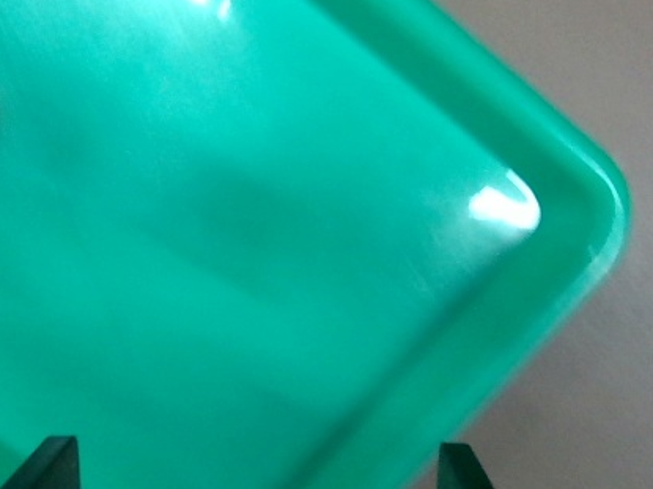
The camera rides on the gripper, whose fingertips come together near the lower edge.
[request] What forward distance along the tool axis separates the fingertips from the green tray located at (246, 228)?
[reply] 7 cm
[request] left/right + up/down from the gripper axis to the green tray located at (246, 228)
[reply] Left: 1 cm, up: 6 cm
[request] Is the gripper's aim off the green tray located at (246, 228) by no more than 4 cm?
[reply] No
